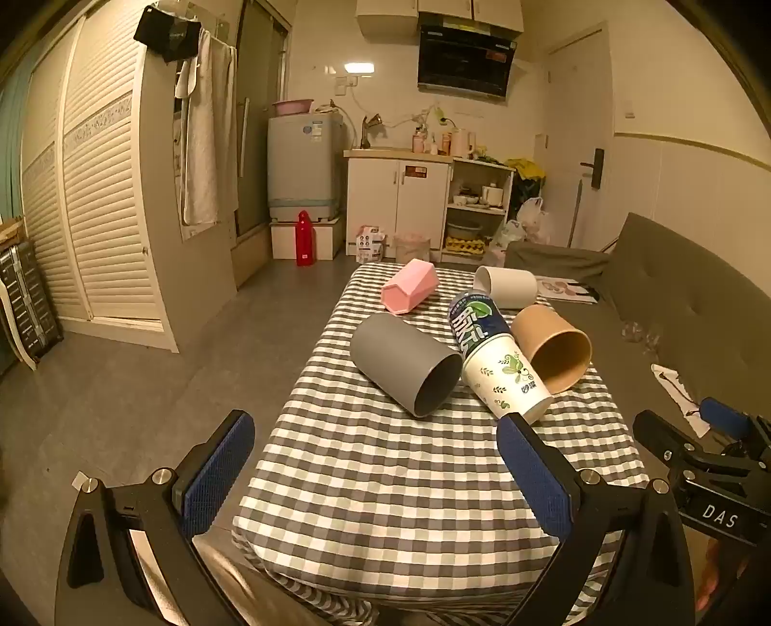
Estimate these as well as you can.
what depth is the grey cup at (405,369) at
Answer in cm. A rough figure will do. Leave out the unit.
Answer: 25
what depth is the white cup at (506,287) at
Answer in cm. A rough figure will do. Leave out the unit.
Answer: 44
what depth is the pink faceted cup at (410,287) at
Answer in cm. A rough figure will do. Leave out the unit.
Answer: 42
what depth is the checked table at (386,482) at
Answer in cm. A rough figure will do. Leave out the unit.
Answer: 21
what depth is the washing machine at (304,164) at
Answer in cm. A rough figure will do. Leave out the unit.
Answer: 172
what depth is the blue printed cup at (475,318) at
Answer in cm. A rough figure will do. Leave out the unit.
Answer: 32
